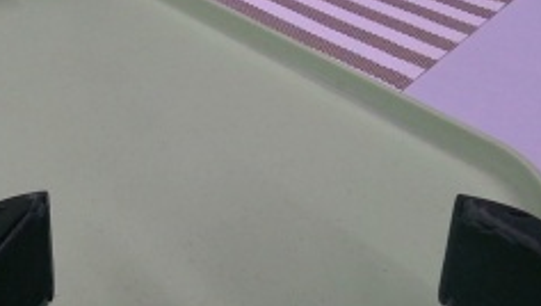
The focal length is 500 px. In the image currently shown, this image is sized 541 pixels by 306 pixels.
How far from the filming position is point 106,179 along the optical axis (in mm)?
186

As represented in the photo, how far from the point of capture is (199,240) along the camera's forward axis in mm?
169

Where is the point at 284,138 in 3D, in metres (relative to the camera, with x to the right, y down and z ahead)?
(0.005, -0.006, 0.210)

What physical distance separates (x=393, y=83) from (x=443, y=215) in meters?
0.084

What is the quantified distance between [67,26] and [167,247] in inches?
6.37

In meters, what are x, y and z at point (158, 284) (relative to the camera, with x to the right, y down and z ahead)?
(-0.036, 0.042, 0.155)

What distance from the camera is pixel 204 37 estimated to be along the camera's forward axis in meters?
0.261

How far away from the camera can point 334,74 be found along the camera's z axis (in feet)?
0.766

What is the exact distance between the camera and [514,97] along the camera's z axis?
0.813ft

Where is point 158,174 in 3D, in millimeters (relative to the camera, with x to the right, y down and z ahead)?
(-44, 8, 190)

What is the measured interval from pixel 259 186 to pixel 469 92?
119 mm

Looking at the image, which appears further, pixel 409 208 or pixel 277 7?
pixel 277 7

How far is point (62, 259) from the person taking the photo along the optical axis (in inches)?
6.24

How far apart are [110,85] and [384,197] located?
0.435ft

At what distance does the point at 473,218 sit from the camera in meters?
0.094

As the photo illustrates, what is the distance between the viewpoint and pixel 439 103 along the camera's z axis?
9.42 inches

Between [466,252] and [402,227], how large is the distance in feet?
0.279

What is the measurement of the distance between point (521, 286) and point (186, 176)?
5.08 inches

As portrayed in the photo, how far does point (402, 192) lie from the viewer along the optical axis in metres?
0.192

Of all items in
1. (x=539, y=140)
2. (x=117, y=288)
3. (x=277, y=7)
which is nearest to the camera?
(x=117, y=288)

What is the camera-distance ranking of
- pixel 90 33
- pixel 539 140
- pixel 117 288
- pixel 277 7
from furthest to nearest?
1. pixel 277 7
2. pixel 90 33
3. pixel 539 140
4. pixel 117 288

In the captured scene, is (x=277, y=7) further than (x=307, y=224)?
Yes

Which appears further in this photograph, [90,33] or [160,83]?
[90,33]
